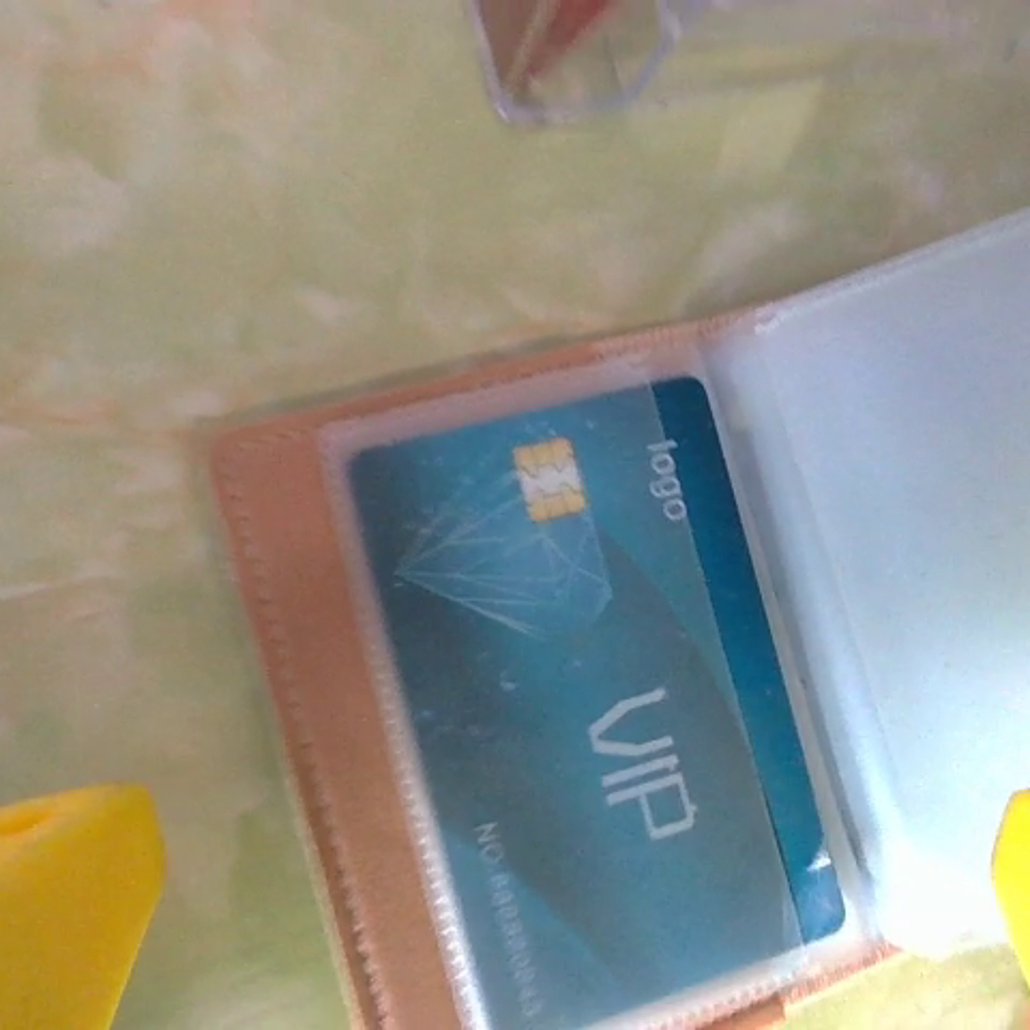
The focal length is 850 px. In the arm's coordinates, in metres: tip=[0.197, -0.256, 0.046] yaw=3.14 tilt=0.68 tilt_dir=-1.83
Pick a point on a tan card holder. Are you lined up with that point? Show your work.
Tan card holder: at (284, 702)
Where the gripper would land if lowered straight down: (541, 749)
Offset right in the image: about -0.036 m
Offset up in the image: about 0.006 m
Image right, in the arm's axes = (cos(yaw), sin(yaw)) = (cos(3.14), sin(3.14)) = (-1.000, 0.002)
Image up, in the arm's axes = (-sin(yaw), cos(yaw)) = (-0.002, -1.000)
Move = offset right * image right + offset up * image up = -0.036 * (-1.000, 0.002) + 0.006 * (-0.002, -1.000) = (0.036, -0.006) m
New position = tip + move = (0.197, -0.256) + (0.036, -0.006) = (0.233, -0.262) m
Length of the move = sqrt(0.036^2 + (-0.006)^2) = 0.036 m
Lined up (within 0.02 m)? 0.036 >= 0.02, so no
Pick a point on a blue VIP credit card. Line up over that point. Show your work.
Blue VIP credit card: at (612, 707)
Where the gripper would land if lowered straight down: (541, 749)
Offset right in the image: about 0.010 m
Offset up in the image: about 0.006 m
Image right, in the arm's axes = (cos(yaw), sin(yaw)) = (cos(3.14), sin(3.14)) = (-1.000, 0.002)
Image up, in the arm's axes = (-sin(yaw), cos(yaw)) = (-0.002, -1.000)
Move = offset right * image right + offset up * image up = 0.010 * (-1.000, 0.002) + 0.006 * (-0.002, -1.000) = (-0.010, -0.006) m
New position = tip + move = (0.197, -0.256) + (-0.010, -0.006) = (0.187, -0.262) m
Length of the move = sqrt((-0.010)^2 + (-0.006)^2) = 0.012 m
Lined up to begin with (within 0.02 m)? 0.012 < 0.02, so yes
